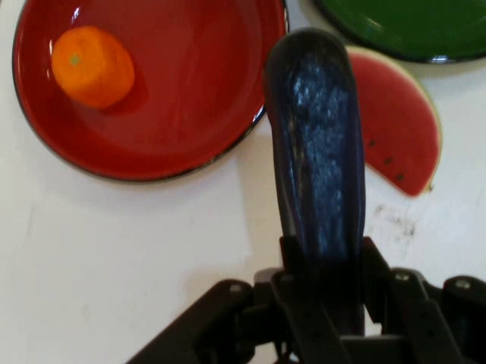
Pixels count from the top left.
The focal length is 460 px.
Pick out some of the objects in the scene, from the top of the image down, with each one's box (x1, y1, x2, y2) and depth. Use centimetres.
red plate: [13, 0, 286, 180]; 41.3 cm
green plate: [314, 0, 486, 63]; 38.0 cm
watermelon slice: [347, 47, 442, 196]; 34.4 cm

